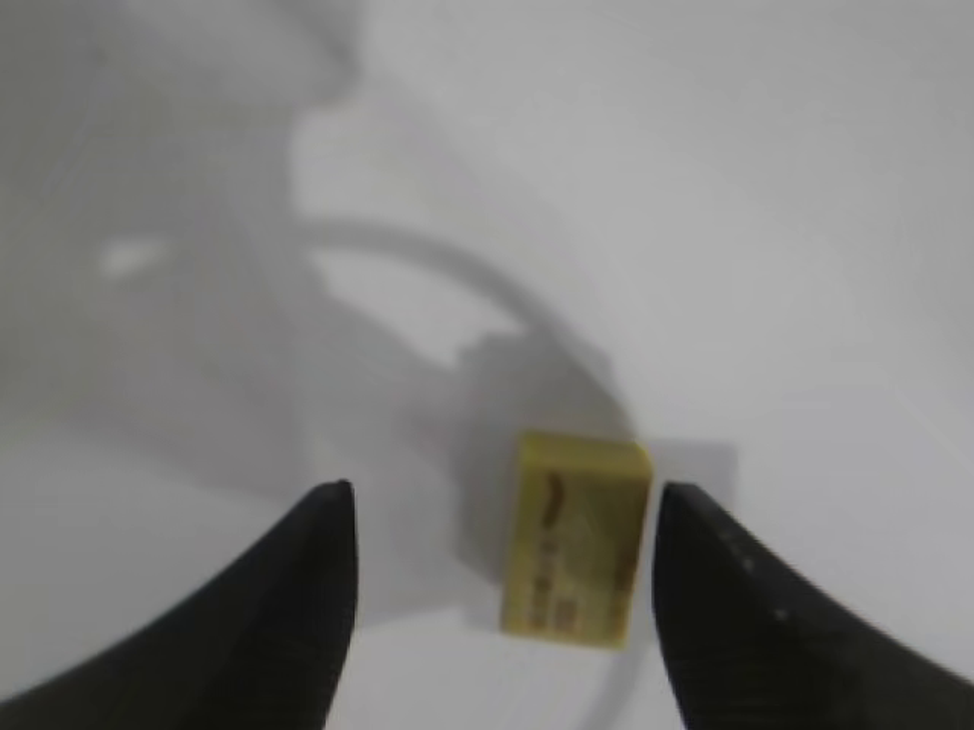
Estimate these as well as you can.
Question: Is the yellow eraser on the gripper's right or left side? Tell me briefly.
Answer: Right, judging by the image.

